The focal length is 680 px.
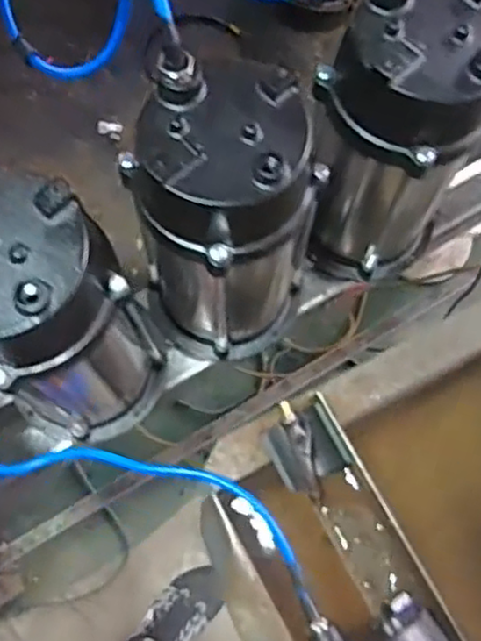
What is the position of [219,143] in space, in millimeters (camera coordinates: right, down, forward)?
(-13, -110, 426)

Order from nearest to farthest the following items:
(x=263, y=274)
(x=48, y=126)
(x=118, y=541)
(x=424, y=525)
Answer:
(x=263, y=274) → (x=48, y=126) → (x=424, y=525) → (x=118, y=541)

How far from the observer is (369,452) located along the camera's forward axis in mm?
833

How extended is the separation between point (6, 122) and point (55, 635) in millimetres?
970

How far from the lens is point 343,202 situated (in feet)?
1.977

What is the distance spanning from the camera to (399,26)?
45.0 cm

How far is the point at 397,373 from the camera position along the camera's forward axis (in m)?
0.634

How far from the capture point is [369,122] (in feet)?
1.578

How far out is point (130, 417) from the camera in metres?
0.611

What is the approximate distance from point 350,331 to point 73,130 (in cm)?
87.6

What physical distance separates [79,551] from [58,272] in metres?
1.041

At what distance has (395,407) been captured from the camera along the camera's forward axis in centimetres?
82.7

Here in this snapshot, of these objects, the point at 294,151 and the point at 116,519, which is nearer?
the point at 294,151

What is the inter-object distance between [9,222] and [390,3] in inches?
11.21

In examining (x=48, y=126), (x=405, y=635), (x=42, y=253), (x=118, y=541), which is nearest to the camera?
(x=42, y=253)

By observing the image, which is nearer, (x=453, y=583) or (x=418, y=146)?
(x=418, y=146)

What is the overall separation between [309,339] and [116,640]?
0.710m

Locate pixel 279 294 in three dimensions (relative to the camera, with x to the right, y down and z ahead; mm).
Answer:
(35, -23, 610)

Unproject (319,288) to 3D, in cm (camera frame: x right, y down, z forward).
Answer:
(7.7, -3.1, 66.8)

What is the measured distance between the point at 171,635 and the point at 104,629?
6.33 inches

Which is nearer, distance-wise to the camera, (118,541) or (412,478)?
(412,478)

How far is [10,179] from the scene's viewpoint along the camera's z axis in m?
0.412

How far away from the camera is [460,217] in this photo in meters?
0.697
